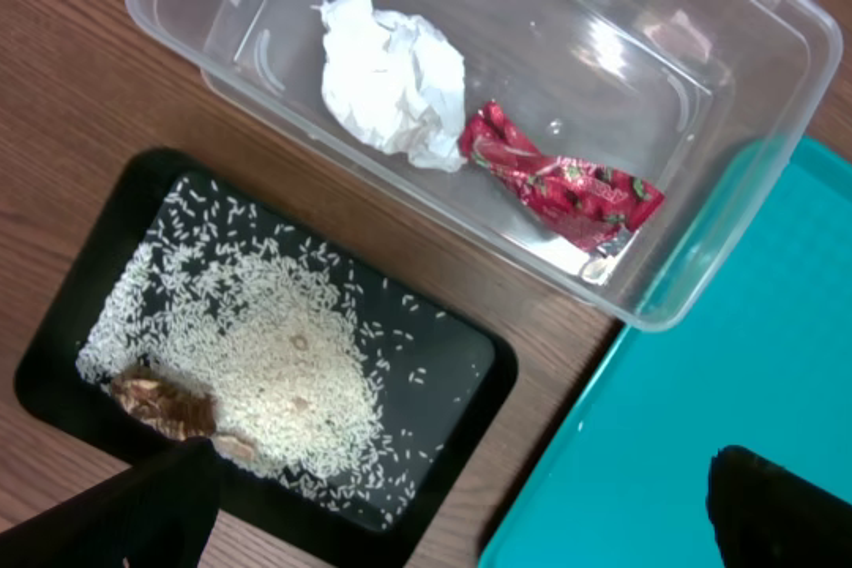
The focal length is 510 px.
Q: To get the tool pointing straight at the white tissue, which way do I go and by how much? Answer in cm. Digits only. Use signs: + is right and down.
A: [-4.4, -5.0]
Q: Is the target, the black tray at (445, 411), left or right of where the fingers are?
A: left
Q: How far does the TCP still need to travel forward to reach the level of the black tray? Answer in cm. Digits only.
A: 21.8
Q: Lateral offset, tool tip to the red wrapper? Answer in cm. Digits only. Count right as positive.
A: +7.3
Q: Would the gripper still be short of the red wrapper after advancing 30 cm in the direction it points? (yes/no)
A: no
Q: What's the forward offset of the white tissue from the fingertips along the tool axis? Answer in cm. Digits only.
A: 25.7
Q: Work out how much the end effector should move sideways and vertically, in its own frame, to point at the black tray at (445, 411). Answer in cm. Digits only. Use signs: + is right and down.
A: [-1.6, +16.9]
